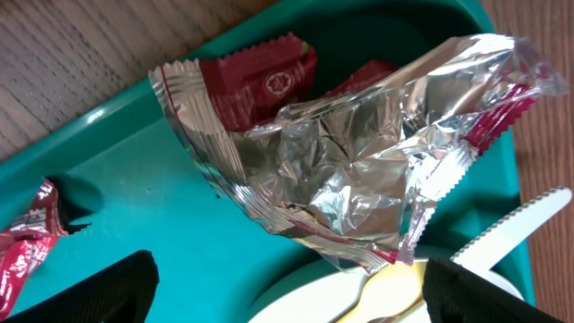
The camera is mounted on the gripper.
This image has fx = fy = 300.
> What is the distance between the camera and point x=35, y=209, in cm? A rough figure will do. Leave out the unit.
13
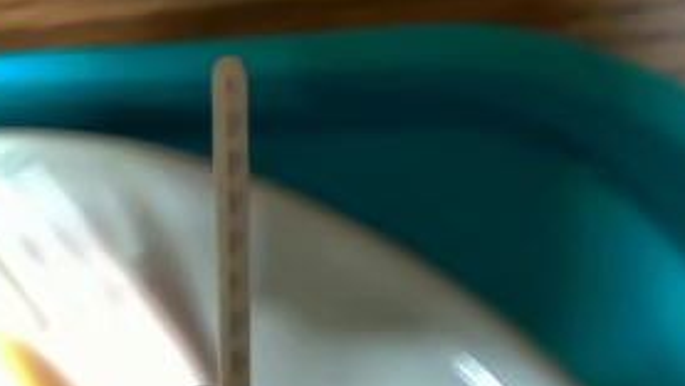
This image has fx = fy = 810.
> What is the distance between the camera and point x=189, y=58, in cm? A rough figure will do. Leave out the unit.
9
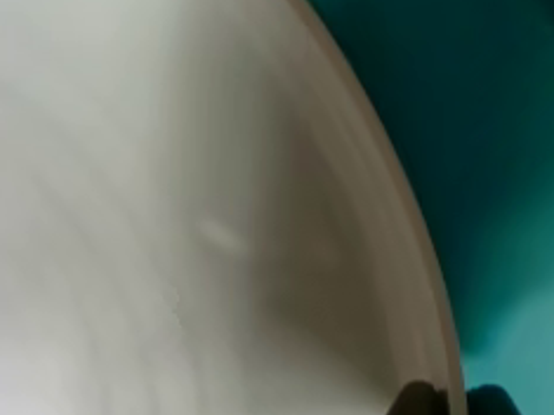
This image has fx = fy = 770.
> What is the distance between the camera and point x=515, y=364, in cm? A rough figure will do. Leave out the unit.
11
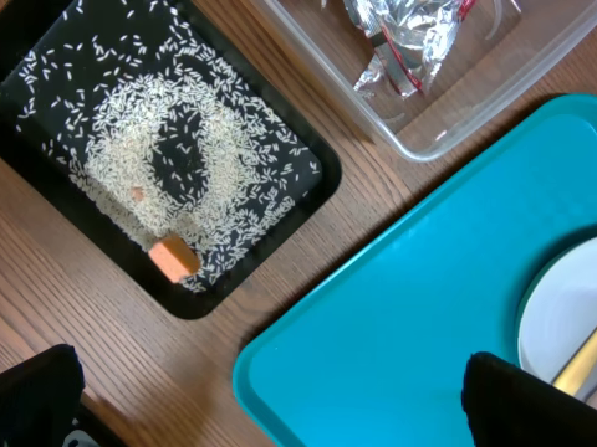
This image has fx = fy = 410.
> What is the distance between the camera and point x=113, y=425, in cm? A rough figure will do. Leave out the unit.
38
